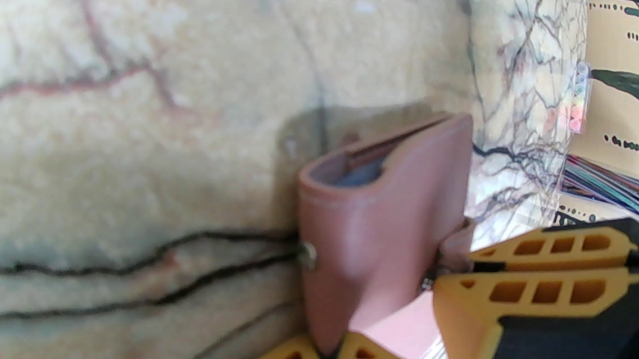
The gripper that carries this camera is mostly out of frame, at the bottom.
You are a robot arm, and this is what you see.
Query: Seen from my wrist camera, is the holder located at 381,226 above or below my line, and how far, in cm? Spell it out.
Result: four centimetres up
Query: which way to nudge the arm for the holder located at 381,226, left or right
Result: right
